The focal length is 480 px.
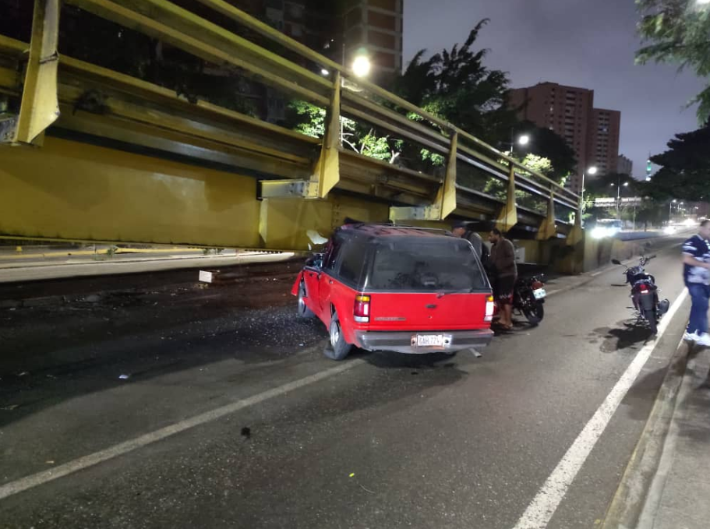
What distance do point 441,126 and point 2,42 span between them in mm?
6560

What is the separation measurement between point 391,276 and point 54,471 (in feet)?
11.5

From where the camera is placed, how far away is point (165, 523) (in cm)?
274

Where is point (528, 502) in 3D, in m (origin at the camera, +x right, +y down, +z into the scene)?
(1.11, 1.53, 3.05)

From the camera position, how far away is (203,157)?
5188mm

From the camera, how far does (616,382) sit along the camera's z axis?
5453mm

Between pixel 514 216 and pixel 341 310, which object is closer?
pixel 341 310

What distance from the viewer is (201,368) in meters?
5.66

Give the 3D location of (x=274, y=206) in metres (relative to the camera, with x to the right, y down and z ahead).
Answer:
(-1.07, -0.78, 6.36)

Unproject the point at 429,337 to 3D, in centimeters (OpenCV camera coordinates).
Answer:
(84, 82, 533)

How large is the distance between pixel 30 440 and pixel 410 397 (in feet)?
10.8

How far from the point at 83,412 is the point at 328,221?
14.1 feet

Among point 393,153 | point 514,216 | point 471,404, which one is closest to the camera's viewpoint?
point 471,404

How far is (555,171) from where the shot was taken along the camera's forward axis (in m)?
36.1

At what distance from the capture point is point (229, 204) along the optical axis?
586 centimetres

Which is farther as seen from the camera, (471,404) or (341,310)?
(341,310)

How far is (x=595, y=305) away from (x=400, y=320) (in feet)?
23.4

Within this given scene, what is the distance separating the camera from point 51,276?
12.0 meters

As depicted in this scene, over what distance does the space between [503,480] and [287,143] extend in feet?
14.4

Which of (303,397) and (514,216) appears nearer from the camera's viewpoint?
(303,397)

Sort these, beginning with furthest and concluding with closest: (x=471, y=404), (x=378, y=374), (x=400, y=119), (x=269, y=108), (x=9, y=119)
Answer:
1. (x=269, y=108)
2. (x=400, y=119)
3. (x=378, y=374)
4. (x=471, y=404)
5. (x=9, y=119)

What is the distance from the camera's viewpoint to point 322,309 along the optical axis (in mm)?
6684

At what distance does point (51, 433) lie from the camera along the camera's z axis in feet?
12.7
